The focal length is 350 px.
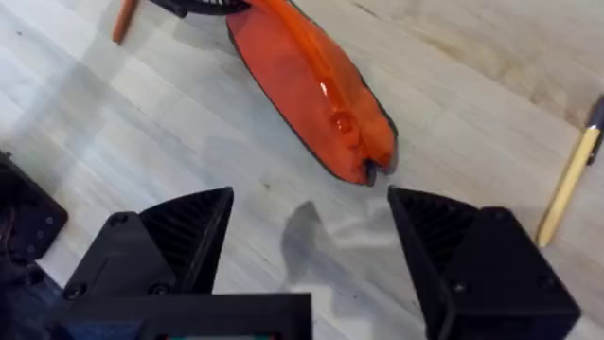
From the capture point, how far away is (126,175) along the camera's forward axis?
0.40 m

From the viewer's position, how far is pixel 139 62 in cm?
41.2

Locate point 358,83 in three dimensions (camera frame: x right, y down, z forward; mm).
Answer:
(50, -76, 305)

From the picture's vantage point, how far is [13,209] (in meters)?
0.41

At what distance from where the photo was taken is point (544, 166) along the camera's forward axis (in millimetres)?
314

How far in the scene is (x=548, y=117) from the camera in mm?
316

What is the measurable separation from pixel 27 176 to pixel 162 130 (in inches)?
7.38

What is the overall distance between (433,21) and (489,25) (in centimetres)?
5.3

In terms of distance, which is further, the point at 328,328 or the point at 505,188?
the point at 328,328

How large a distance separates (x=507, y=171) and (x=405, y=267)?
0.13 meters

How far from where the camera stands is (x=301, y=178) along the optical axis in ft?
1.18

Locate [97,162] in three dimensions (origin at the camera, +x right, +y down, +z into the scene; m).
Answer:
(-0.242, -0.009, 0.412)

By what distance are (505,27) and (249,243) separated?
1.092ft

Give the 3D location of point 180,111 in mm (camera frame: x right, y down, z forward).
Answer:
(-138, -67, 395)

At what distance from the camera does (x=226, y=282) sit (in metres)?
0.37

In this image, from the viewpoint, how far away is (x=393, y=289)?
1.092 ft

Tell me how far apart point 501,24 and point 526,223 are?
0.19 meters

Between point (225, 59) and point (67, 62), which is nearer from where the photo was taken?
point (225, 59)

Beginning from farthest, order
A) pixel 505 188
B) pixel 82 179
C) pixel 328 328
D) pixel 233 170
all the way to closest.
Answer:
pixel 82 179 > pixel 233 170 > pixel 328 328 > pixel 505 188

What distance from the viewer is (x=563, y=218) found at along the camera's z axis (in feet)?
1.01

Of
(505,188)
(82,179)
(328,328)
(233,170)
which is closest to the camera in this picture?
(505,188)

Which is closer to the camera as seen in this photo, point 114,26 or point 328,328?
point 328,328

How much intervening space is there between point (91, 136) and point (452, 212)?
420 millimetres
